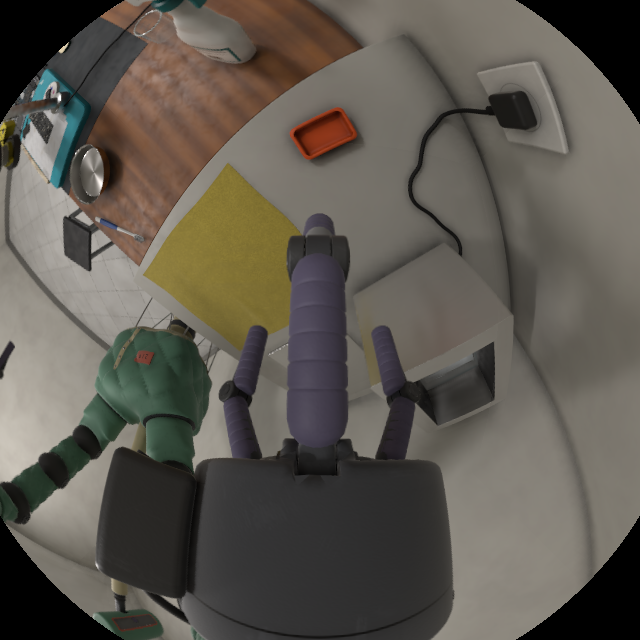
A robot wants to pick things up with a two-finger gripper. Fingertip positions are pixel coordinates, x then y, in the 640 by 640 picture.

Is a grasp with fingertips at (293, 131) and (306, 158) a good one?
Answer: No

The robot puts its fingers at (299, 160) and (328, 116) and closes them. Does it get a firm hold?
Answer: No

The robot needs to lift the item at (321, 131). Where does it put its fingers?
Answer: [[309, 111], [336, 156]]

